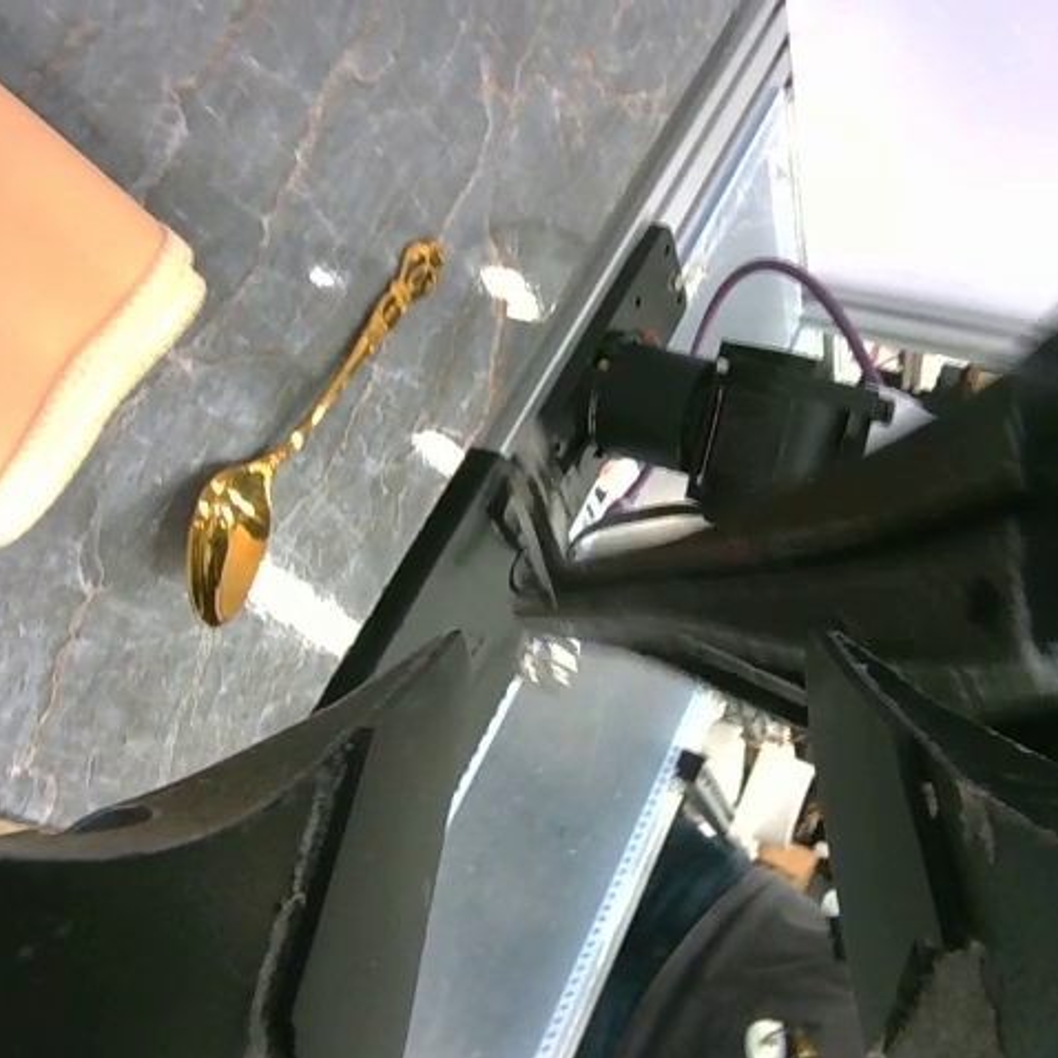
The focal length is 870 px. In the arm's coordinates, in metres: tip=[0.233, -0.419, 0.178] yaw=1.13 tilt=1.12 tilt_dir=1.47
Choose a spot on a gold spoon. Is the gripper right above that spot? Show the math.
Gold spoon: at (229, 525)
Where the gripper would land: (100, 464)
Offset right in the image ≈ 0.038 m
Offset up in the image ≈ -0.044 m
Image right, in the arm's axes = (cos(yaw), sin(yaw)) = (cos(1.13), sin(1.13)) = (0.427, 0.904)
Image up, in the arm's axes = (-sin(yaw), cos(yaw)) = (-0.904, 0.427)
Move = offset right · image right + offset up · image up = 0.038 · (0.427, 0.904) + (-0.044) · (-0.904, 0.427) = (0.056, 0.016) m
Goal = tip + move = (0.233, -0.419) + (0.056, 0.016) = (0.289, -0.403) m
Distance to move = √(0.056² + 0.016²) = 0.058 m
Lined up (within 0.02 m)? 0.058 ≥ 0.02, so no
